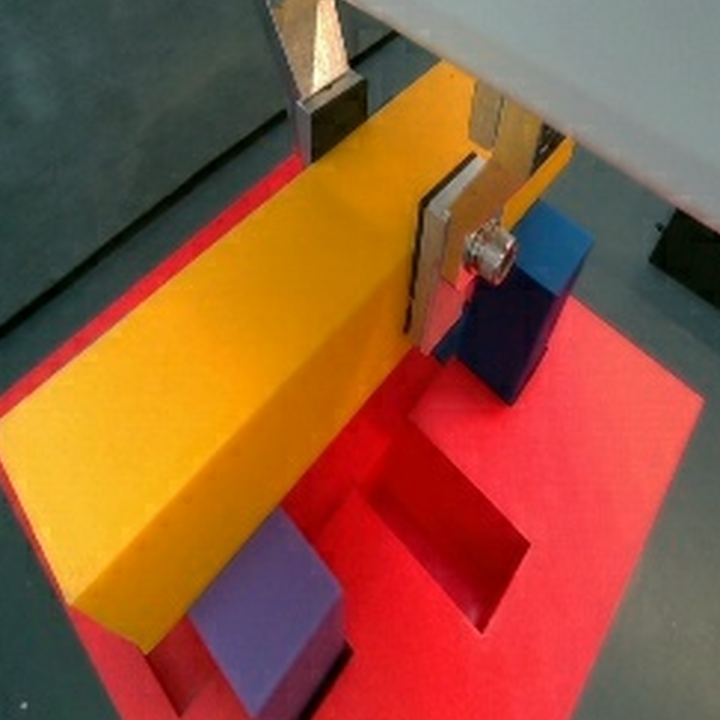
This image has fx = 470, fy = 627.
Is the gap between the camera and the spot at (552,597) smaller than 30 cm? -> Yes
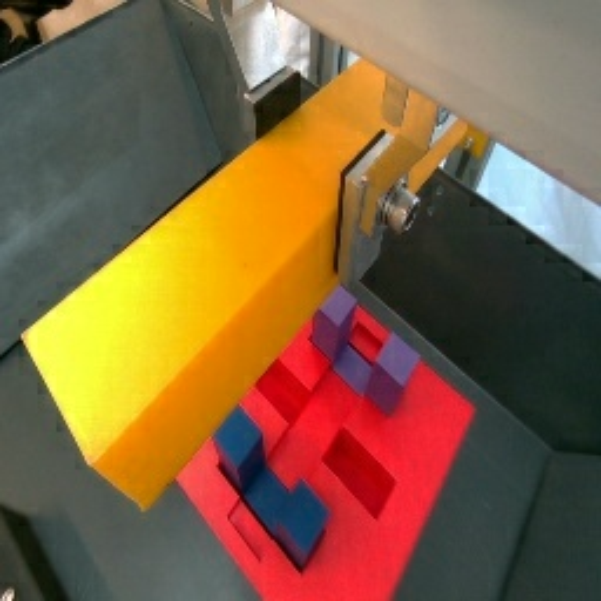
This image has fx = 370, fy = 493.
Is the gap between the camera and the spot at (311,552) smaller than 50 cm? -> Yes
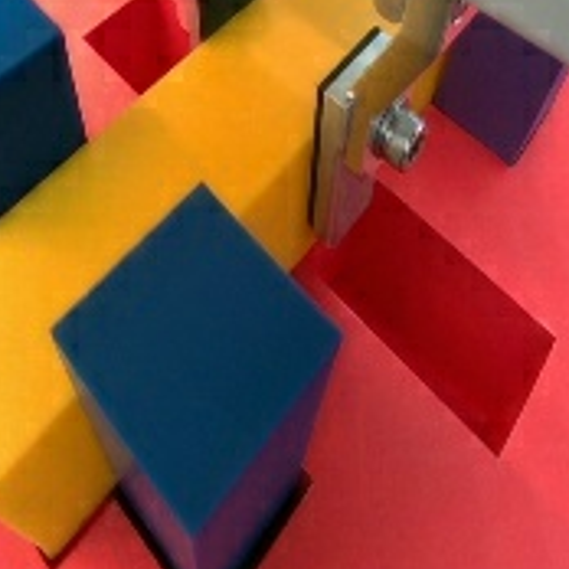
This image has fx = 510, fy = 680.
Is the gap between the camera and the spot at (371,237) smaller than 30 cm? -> Yes
